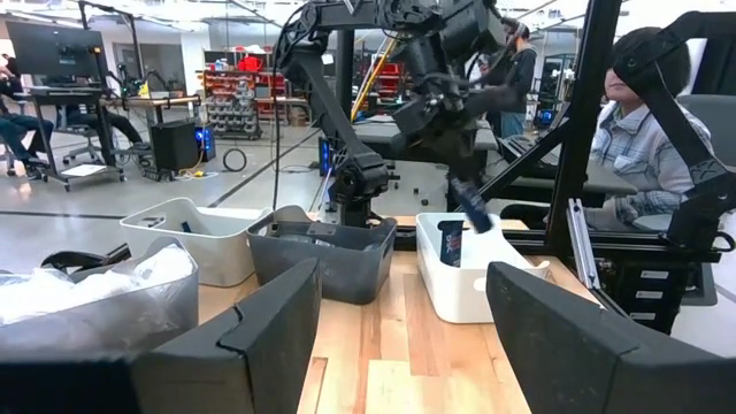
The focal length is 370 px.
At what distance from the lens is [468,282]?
0.436 m

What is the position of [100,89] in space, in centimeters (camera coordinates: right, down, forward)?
(-267.1, -119.6, 363.6)

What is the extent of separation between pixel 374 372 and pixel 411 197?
286.2 centimetres

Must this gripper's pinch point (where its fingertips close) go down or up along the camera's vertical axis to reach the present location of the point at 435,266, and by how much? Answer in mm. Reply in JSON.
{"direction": "down", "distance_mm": 51}

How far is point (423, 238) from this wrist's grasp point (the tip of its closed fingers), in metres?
0.426

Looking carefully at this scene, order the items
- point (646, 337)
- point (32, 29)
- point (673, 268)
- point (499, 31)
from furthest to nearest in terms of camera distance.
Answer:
1. point (32, 29)
2. point (673, 268)
3. point (499, 31)
4. point (646, 337)

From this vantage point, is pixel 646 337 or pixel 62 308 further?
pixel 62 308

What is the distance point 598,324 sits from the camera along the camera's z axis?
0.221 ft

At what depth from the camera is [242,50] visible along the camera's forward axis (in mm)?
4246

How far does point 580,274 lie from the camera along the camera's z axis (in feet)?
1.878

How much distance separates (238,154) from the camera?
457.4 cm

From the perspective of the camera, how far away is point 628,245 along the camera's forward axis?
0.658 m

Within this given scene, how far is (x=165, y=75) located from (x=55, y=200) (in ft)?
6.063

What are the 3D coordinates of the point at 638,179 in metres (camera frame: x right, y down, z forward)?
(0.710, -0.081, 0.979)

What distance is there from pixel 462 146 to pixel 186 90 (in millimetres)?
4705

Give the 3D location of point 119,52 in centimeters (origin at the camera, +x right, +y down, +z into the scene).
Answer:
(-276.3, -173.1, 403.5)

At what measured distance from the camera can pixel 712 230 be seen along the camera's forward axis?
0.623 meters

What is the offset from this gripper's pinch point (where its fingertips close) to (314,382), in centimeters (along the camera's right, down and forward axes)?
(-6.6, 15.0, 25.6)

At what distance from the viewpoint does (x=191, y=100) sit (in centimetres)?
421.9

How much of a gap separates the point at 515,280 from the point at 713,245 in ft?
2.615

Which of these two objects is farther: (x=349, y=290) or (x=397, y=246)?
(x=397, y=246)

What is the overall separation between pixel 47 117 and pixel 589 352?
490.9cm

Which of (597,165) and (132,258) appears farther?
(597,165)

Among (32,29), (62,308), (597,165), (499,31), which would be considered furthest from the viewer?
(32,29)

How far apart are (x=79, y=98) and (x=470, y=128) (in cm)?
436.0

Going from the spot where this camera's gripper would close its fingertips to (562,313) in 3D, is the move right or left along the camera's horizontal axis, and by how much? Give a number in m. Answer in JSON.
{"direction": "right", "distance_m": 0.027}

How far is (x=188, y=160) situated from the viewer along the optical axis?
3.979 metres
